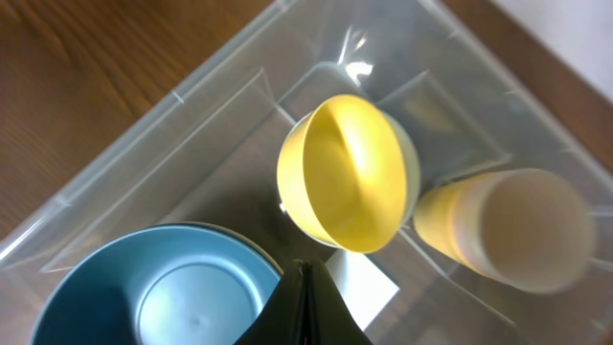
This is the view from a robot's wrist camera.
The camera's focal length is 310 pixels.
Is the spot at pixel (x=458, y=204) further back in the scene than the spot at pixel (x=21, y=267)?
(A) Yes
(B) No
A
How far does the spot at pixel (x=21, y=267) sit from the spot at pixel (x=133, y=18)?
(A) 242 millimetres
(B) 126 millimetres
A
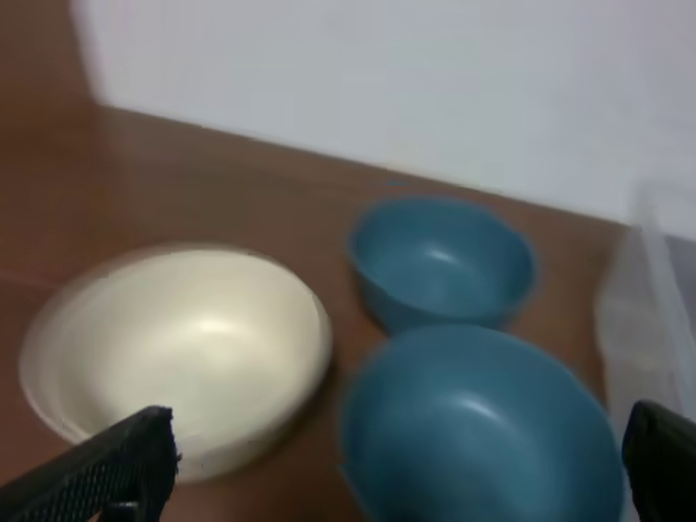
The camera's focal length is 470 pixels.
How far does the spot at pixel (x=312, y=79) sit from the spot at pixel (x=131, y=431)?
(A) 377 millimetres
(B) 570 millimetres
(C) 860 millimetres
B
